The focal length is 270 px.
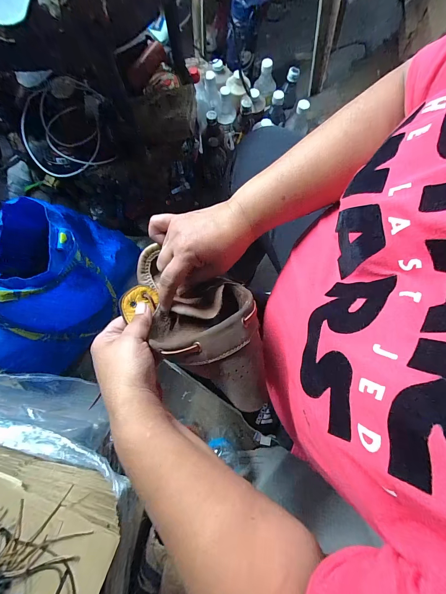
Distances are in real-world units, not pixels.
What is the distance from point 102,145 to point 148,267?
1.185 feet

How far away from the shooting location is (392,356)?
144 millimetres

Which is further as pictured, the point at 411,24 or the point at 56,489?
the point at 411,24

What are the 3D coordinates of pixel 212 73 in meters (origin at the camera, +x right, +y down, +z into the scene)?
(-0.031, -0.653, 0.797)

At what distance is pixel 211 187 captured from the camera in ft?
2.767

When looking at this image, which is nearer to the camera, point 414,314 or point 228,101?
point 414,314

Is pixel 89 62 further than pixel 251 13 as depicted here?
No

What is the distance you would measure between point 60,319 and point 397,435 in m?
0.567

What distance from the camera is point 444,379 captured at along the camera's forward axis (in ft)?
0.405

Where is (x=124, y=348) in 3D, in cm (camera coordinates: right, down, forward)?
(-8.9, 4.6, 24.7)

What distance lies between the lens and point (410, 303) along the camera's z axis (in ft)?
0.524

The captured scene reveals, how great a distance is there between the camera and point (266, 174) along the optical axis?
11.57 inches

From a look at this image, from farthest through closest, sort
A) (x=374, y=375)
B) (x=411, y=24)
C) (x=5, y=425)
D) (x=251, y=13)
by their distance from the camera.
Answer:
(x=411, y=24) > (x=251, y=13) > (x=5, y=425) > (x=374, y=375)

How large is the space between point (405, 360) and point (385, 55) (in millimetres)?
1390

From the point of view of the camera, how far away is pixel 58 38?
0.350 meters

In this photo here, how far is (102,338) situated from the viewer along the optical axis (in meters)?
0.271

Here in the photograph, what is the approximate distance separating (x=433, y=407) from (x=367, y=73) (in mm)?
1330

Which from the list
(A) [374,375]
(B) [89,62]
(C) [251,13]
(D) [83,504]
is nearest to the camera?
(A) [374,375]

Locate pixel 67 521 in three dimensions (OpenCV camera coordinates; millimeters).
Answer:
(-158, 228, 278)

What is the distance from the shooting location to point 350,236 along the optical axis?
0.203 m

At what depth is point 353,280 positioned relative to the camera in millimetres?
211

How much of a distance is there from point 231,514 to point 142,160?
0.633 metres

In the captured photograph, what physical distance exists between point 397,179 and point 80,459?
1.391 ft
